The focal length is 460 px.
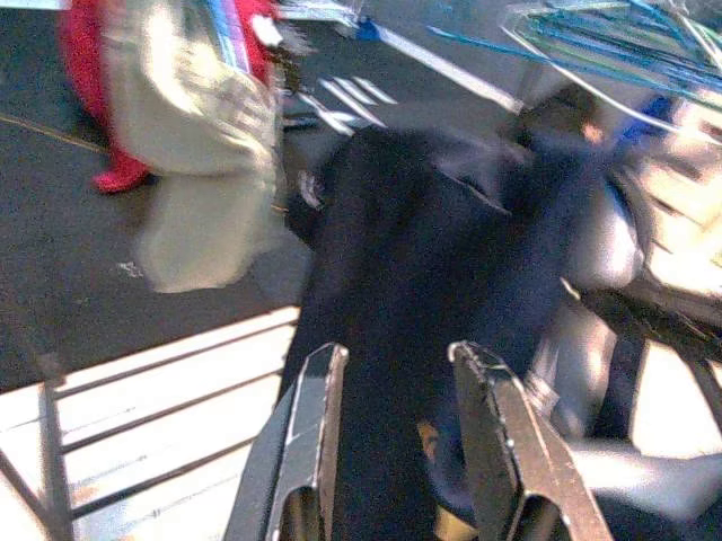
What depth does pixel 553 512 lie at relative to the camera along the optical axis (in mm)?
66

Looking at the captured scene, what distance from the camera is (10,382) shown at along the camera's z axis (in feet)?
2.983

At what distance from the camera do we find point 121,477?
833mm

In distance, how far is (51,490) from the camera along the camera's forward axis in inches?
28.05

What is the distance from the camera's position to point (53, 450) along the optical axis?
2.467ft

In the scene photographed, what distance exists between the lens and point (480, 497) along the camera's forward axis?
84 mm

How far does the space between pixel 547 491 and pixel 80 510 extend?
93.8 centimetres

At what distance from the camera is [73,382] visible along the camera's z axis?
927 millimetres

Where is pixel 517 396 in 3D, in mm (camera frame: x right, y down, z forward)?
(28, 23, 85)

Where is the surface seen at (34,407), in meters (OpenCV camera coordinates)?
(-0.643, 0.265, 0.884)

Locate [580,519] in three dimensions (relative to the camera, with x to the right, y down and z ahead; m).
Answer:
(0.031, 0.035, 0.064)

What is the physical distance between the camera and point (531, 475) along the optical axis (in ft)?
0.228

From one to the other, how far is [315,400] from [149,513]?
907 mm

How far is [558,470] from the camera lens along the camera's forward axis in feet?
0.229

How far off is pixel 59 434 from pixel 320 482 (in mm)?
904
